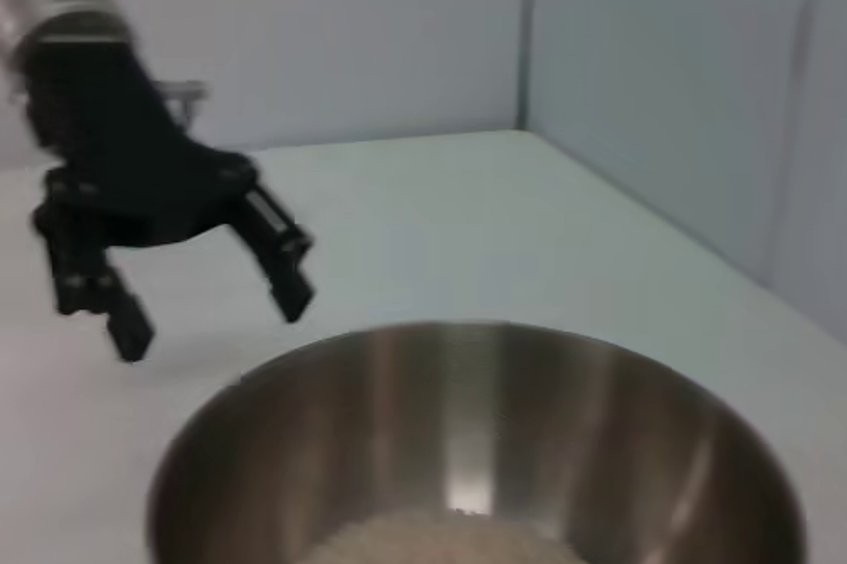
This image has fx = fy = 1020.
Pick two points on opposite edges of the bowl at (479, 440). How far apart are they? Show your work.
Actual size ≈ 22.6 cm
Edges: (162, 461), (777, 461)
Apparent size = 777 - 162 = 615 px
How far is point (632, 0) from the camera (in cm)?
82.8
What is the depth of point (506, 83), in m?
1.047
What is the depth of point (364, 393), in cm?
46.0
